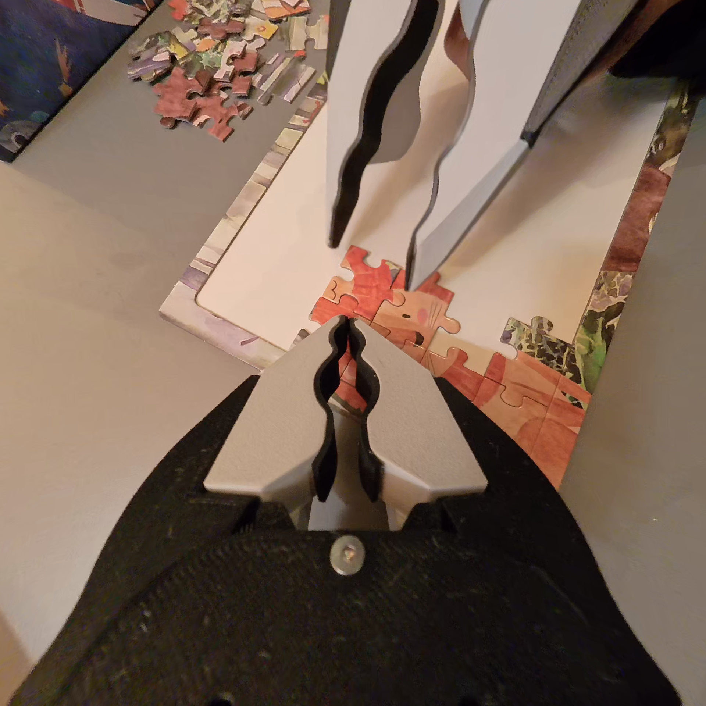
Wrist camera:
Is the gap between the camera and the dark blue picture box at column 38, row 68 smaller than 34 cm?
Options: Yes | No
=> Yes
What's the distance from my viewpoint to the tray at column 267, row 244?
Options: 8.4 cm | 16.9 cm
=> 16.9 cm
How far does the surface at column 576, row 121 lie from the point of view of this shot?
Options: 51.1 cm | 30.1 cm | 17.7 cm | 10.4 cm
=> 17.7 cm
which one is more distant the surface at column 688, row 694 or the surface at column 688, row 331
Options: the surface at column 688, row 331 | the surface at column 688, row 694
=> the surface at column 688, row 331
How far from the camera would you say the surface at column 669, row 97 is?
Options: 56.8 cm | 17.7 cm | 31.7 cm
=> 17.7 cm
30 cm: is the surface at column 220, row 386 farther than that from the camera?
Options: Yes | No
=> No
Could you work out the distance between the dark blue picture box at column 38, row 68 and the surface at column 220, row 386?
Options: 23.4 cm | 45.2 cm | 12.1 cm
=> 23.4 cm
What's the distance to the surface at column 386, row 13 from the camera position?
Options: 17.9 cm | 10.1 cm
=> 10.1 cm
